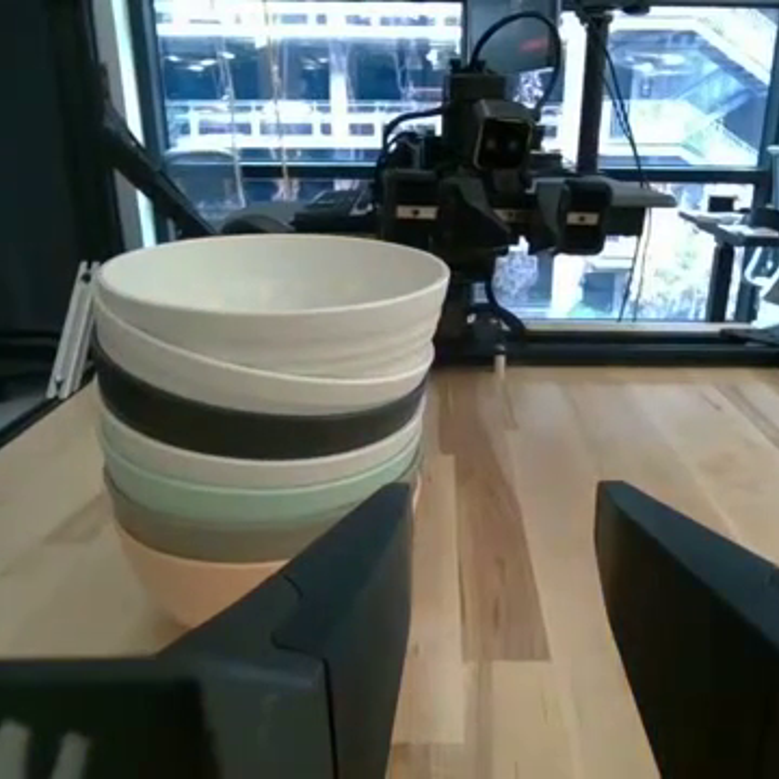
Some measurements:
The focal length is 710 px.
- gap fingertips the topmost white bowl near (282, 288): 278 mm
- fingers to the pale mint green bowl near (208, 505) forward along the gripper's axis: 150 mm
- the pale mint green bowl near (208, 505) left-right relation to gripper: left
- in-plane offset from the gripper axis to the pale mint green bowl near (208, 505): left 105 mm, down 85 mm
